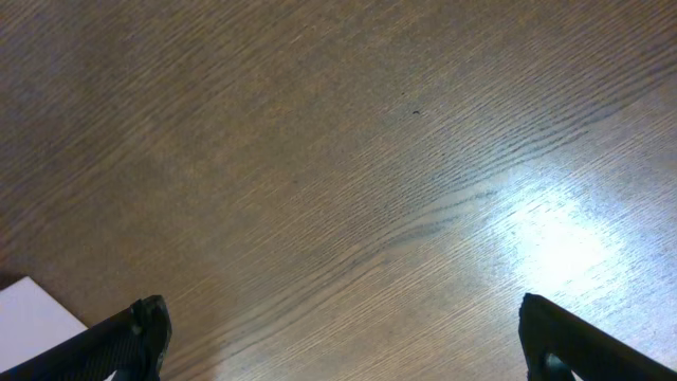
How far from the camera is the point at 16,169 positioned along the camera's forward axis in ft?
0.778

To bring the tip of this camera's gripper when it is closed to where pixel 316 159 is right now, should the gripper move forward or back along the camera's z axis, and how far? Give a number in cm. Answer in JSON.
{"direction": "forward", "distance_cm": 14.8}

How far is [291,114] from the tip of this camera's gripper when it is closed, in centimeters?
16.7

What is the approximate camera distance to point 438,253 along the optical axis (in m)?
0.264

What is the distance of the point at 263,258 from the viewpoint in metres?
0.260

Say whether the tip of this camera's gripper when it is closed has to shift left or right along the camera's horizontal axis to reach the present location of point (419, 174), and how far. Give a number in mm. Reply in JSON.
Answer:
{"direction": "right", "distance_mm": 61}

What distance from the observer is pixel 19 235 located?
0.815 ft

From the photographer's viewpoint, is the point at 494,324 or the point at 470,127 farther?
the point at 494,324

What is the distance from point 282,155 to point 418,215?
0.109 m

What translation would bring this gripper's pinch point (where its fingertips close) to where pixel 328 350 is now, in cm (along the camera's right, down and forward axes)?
(-0.6, 9.8, 18.6)

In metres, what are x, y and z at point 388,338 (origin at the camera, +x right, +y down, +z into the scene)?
(0.044, 0.122, 0.280)

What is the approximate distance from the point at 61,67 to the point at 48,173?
0.242 ft

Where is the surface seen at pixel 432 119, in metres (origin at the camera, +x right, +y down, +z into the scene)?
(0.067, -0.049, 0.239)

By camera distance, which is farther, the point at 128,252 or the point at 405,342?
the point at 405,342

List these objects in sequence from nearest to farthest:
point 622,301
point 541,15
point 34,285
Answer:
point 541,15
point 34,285
point 622,301

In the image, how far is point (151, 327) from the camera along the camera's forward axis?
8.7 centimetres

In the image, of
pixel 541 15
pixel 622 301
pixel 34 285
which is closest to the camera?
pixel 541 15

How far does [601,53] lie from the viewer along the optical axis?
9.18 inches

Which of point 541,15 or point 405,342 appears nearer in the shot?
point 541,15

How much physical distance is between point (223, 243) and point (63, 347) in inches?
7.59

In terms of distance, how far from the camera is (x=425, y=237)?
0.260 metres

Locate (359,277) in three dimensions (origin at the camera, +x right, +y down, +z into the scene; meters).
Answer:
(0.018, 0.069, 0.266)

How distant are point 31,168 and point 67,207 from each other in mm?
35

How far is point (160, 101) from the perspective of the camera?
0.753 feet

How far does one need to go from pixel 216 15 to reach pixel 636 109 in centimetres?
29.8

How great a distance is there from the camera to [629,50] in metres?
0.233

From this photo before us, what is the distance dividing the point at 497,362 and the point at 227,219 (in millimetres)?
254
